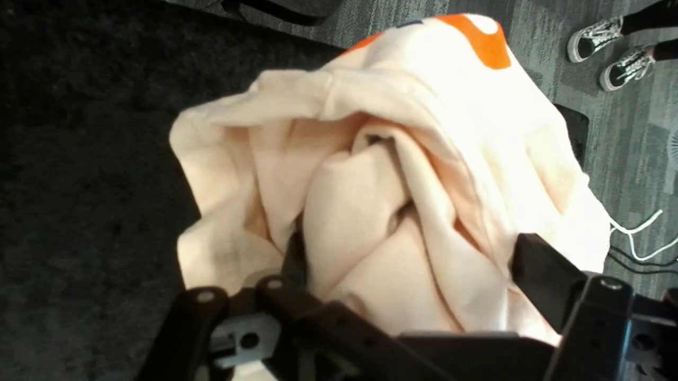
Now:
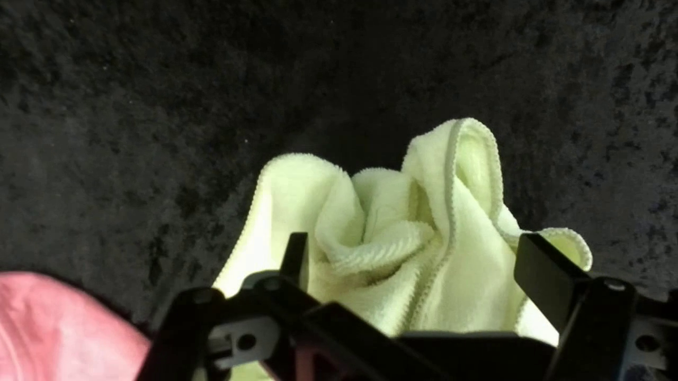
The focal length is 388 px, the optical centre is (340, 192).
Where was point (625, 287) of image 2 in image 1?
on the gripper
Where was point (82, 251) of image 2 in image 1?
out of view
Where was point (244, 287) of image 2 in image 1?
on the gripper
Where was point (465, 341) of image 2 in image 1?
on the gripper
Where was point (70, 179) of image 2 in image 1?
out of view
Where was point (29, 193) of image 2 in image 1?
out of view
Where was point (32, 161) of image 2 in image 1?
out of view
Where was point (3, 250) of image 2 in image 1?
out of view
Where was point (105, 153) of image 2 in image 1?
out of view
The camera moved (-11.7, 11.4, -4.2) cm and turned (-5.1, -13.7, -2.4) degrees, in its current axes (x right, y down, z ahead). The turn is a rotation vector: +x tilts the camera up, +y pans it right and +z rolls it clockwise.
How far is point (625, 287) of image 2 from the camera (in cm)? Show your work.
Match in image 1: it moves with the camera, so can't triangulate
Estimated depth ~ 11.7 cm
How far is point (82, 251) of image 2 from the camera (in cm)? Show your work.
Match in image 1: out of view, so can't triangulate
Estimated depth ~ 20.8 cm
